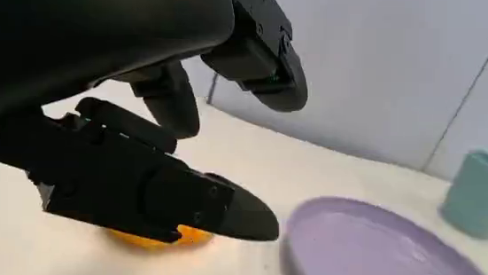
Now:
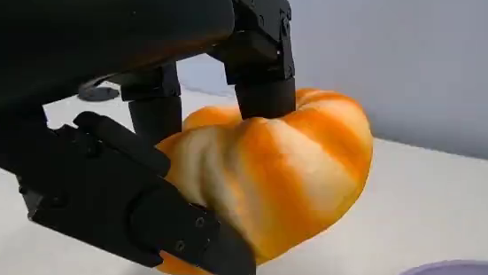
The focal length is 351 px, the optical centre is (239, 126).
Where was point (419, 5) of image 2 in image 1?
[324, 47]
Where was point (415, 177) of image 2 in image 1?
[311, 161]
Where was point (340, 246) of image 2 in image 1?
[269, 194]
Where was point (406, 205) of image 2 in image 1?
[306, 176]
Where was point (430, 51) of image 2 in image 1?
[327, 79]
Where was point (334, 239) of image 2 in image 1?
[265, 190]
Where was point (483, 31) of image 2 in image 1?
[359, 71]
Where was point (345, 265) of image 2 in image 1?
[273, 204]
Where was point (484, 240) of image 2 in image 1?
[348, 197]
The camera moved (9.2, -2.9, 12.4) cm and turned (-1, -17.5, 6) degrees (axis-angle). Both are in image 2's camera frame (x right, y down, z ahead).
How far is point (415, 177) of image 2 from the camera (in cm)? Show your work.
Same point in image 1: (311, 161)
Lens distortion: small
Corrected for the turn = (311, 161) rotated by (1, 17.5, -6) degrees = (437, 144)
Shift in y = 144 - 177 = -33 px
Pixels from centre = 144 - 126 = 18 px
Depth = (focal length * move down - pixels from centre * move ahead) / shift = (351 * (-2.9) - 18 * 12.4) / (-33) = (-1017.9 - 223.2) / (-33) = -1241.1 / (-33) = 37.6 cm
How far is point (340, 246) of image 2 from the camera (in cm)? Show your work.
Same point in image 1: (269, 194)
Lens distortion: small
Corrected for the turn = (269, 194) rotated by (1, 17.5, -6) degrees = (391, 183)
Shift in y = 183 - 246 = -63 px
Pixels from centre = 183 - 126 = 57 px
Depth = (focal length * move down - pixels from centre * move ahead) / shift = (351 * (-2.9) - 57 * 12.4) / (-63) = (-1017.9 - 706.8) / (-63) = -1724.7 / (-63) = 27.4 cm
